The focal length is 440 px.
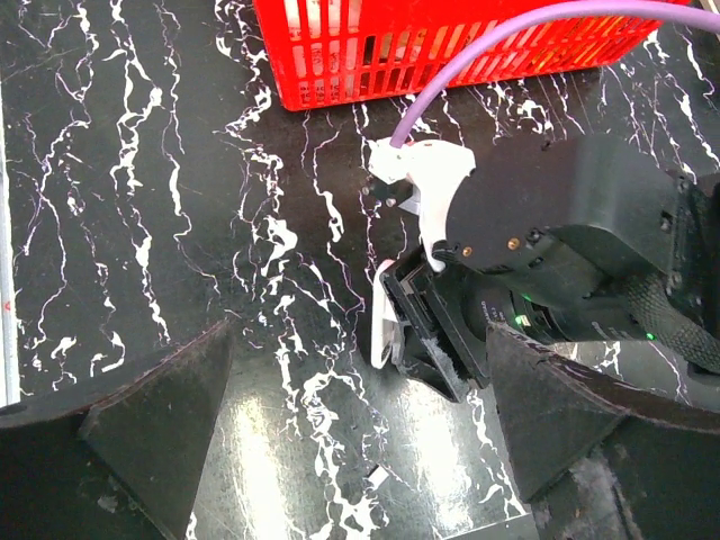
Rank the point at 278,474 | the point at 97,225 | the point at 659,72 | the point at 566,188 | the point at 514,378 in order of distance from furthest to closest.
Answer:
1. the point at 659,72
2. the point at 97,225
3. the point at 278,474
4. the point at 566,188
5. the point at 514,378

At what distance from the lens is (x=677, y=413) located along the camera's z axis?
0.243ft

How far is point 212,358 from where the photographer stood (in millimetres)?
131

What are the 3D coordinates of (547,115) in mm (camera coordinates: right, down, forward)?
(204, -174, 478)

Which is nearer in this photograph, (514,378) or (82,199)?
(514,378)

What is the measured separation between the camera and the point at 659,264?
5.92 inches

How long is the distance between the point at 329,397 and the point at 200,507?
135 mm

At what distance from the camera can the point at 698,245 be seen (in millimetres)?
166

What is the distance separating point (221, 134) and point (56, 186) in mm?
158

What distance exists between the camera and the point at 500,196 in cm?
16.7

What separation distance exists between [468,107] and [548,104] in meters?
0.09

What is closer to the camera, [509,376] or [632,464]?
[632,464]

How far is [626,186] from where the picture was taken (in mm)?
142

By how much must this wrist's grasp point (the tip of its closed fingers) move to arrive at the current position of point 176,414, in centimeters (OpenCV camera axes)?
(-4.3, 1.5, -4.3)

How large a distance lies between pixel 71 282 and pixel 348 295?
0.25 m

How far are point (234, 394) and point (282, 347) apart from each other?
0.187ft

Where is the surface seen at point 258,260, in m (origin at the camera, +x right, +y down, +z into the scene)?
(-0.096, -0.013, 0.408)

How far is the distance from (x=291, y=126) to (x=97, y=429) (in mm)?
410

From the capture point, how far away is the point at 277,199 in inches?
16.68

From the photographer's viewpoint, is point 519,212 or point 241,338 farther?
point 241,338

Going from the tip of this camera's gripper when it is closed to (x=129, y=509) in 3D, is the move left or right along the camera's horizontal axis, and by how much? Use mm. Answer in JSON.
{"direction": "left", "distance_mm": 44}

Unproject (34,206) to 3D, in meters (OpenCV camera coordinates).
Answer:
(-0.300, -0.062, 0.398)

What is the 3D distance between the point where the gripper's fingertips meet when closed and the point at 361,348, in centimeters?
25.4

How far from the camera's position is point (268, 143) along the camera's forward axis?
0.44m

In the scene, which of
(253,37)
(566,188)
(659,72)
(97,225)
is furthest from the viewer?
(659,72)

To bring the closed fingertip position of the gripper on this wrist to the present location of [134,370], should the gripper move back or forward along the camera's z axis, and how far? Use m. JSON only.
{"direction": "back", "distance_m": 0.052}

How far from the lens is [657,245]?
15.1cm
